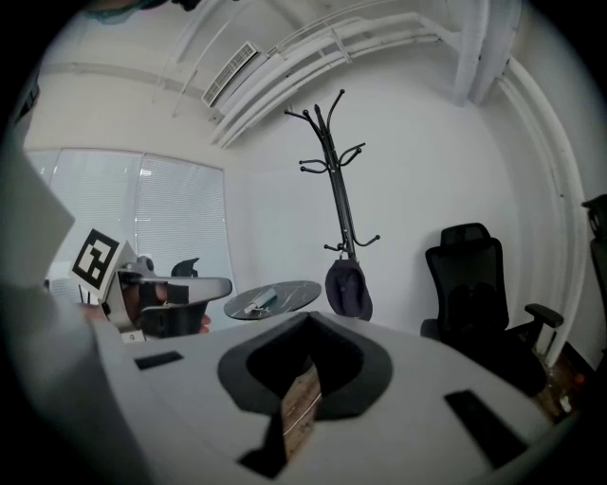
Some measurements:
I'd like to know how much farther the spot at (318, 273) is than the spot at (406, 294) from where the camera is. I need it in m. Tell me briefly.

0.39 metres more distance.

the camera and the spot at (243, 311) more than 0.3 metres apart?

Yes

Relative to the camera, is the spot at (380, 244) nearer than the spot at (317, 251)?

Yes

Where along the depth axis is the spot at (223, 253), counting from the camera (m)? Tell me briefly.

About 1.56 metres.

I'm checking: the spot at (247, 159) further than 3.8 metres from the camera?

No

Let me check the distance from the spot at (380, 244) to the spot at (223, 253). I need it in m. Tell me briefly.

I get 1.64 metres.

